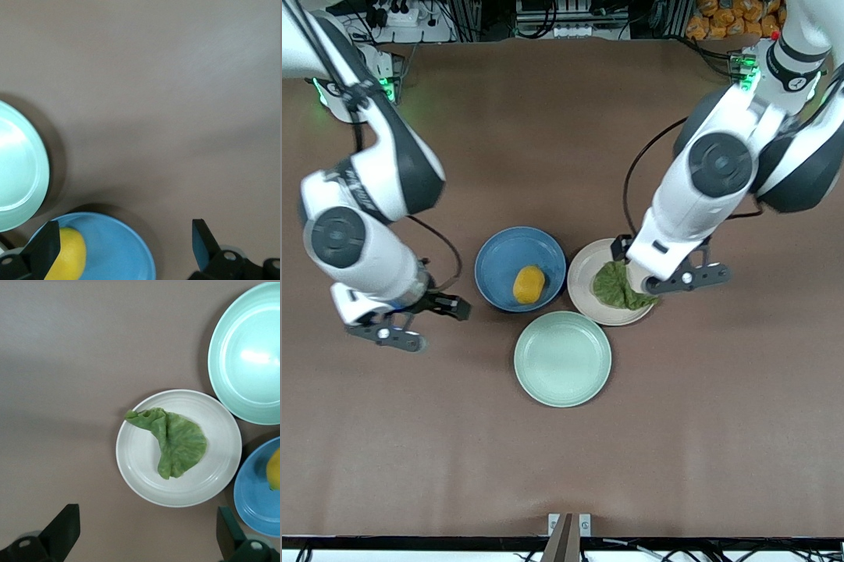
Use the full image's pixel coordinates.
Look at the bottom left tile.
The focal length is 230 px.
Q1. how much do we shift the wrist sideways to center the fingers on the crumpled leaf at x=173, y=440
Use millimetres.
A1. right by 26

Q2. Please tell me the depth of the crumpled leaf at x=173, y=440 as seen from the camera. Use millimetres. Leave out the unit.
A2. 370

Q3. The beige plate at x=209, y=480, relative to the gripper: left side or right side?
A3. right

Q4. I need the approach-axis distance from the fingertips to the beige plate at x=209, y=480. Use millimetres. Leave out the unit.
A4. 230

